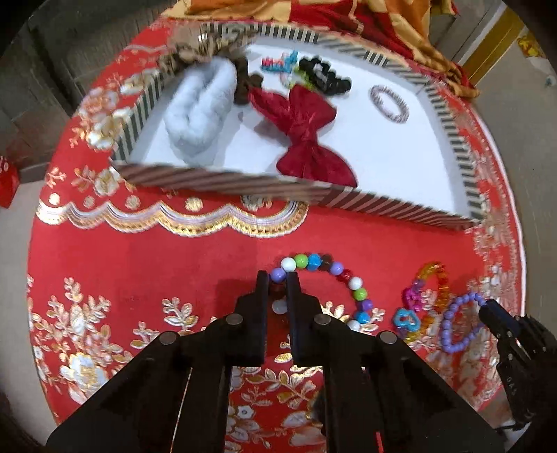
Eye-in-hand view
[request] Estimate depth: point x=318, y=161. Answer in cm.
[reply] ~14.8 cm
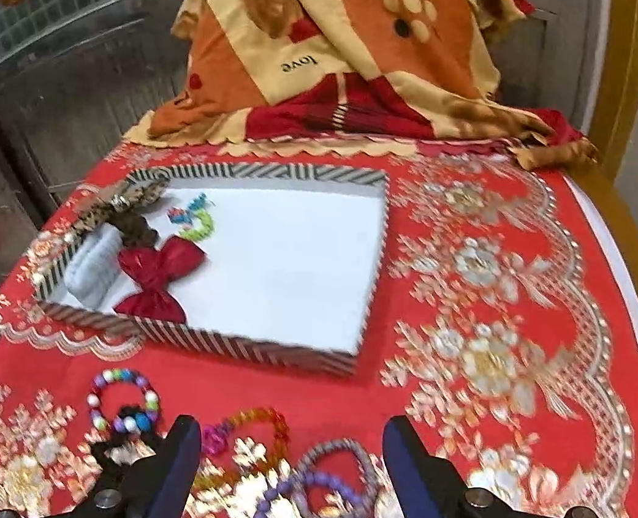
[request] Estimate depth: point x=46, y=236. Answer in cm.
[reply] ~42.8 cm
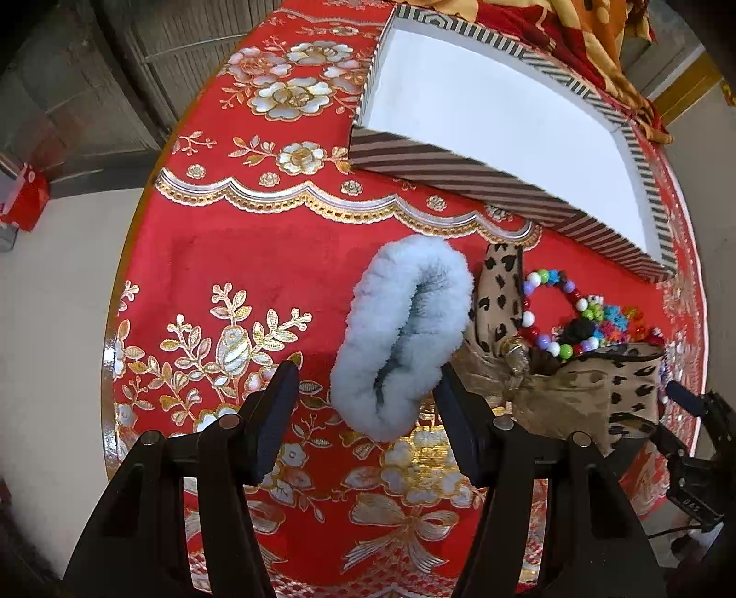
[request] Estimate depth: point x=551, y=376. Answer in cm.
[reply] ~10.3 cm
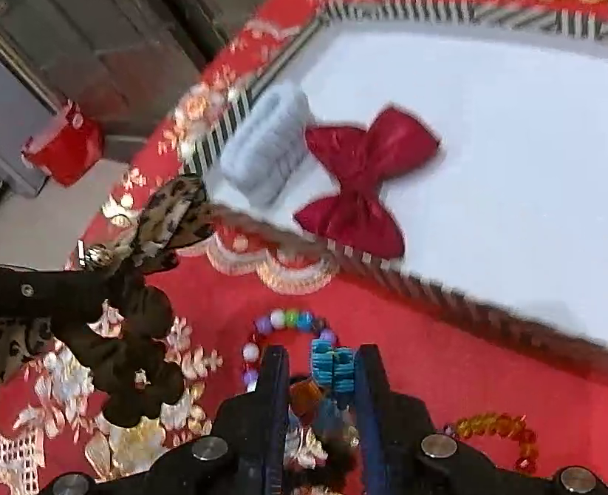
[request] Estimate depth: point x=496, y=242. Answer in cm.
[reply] ~23.5 cm
